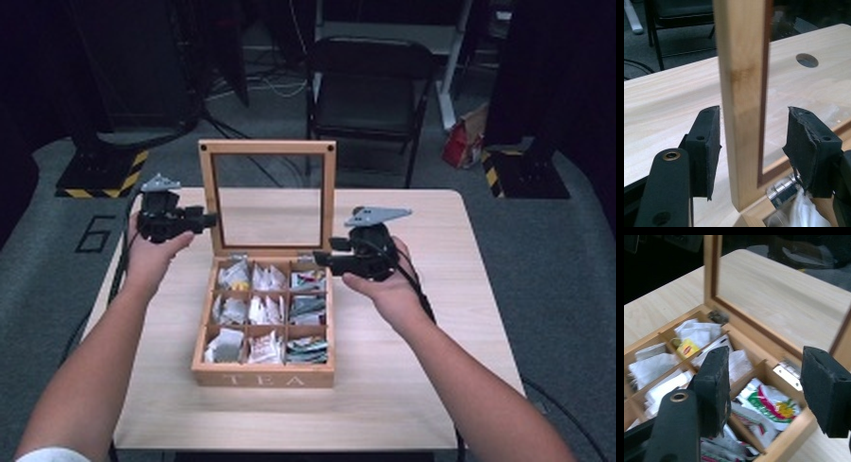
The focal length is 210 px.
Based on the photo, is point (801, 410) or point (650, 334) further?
point (650, 334)

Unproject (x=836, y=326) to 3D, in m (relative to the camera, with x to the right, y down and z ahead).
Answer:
(0.091, -0.020, 0.183)

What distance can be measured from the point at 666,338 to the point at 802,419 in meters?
0.210

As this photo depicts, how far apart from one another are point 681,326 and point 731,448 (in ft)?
0.585

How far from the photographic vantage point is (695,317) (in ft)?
1.020

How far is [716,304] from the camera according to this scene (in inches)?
11.76

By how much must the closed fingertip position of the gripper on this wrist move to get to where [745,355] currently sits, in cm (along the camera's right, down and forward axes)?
(-0.4, 0.3, 15.0)

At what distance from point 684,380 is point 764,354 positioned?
0.331 feet

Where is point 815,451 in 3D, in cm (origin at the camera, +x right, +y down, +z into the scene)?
(9.1, 12.0, 23.4)

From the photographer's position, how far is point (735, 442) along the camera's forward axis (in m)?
0.180

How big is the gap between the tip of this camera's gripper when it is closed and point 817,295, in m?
0.116

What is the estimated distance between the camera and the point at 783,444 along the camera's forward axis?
0.574 ft

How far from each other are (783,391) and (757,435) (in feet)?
0.193

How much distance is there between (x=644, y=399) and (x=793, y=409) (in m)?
0.166

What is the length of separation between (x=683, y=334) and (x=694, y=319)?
0.106 feet

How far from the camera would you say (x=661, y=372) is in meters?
0.258

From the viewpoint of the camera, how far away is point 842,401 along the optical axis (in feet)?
0.229

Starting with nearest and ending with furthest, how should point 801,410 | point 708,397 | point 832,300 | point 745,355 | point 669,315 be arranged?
point 708,397 < point 832,300 < point 801,410 < point 745,355 < point 669,315

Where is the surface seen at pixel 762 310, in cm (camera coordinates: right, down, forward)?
(3.0, -4.6, 24.4)

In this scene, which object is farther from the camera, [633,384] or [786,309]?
[633,384]

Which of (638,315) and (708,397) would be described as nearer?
(708,397)

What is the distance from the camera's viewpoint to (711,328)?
0.942 feet

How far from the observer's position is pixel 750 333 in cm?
26.1

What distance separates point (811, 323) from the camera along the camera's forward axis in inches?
7.90

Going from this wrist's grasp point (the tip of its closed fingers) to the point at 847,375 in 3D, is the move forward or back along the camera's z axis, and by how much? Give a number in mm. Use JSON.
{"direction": "back", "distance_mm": 41}

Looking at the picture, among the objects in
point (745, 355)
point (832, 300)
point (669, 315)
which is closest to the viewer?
point (832, 300)

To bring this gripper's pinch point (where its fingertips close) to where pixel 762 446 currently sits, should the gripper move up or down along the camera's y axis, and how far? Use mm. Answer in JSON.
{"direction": "down", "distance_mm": 79}
